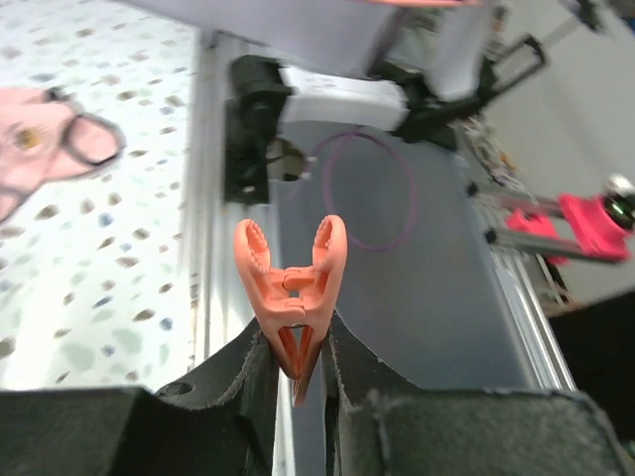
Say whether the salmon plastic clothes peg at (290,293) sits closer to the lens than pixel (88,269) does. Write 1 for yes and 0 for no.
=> 1
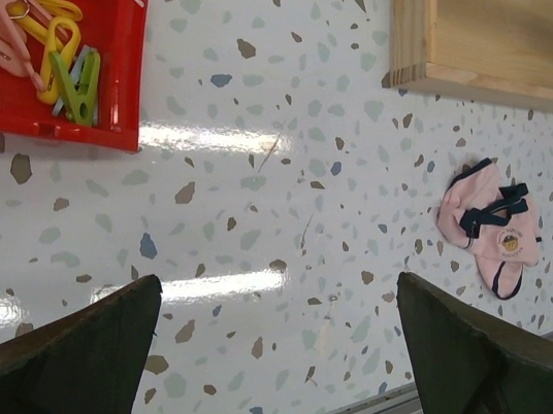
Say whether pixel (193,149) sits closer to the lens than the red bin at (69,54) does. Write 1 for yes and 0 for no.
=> 0
